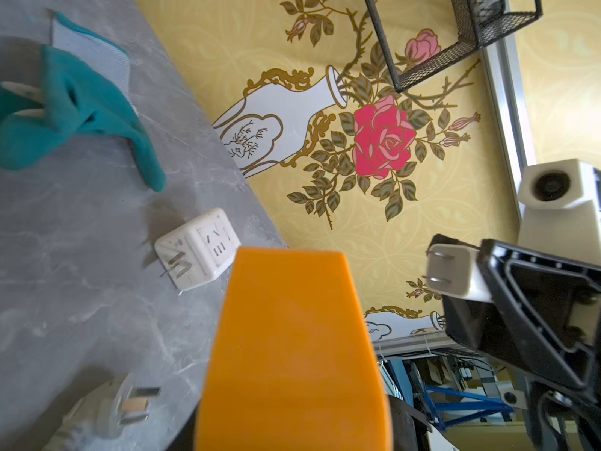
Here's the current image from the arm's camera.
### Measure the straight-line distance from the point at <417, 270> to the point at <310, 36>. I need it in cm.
47.5 centimeters or so.

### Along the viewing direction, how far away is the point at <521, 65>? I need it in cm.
I'd estimate 37.0 centimeters.

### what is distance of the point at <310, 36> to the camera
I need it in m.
Depth: 0.384 meters.

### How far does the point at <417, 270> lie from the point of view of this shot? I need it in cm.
Somewhere near 57.5 centimeters.

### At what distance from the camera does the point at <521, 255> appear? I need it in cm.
The camera is 14.1 centimeters from the point at <521, 255>.

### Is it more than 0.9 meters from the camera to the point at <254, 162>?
No

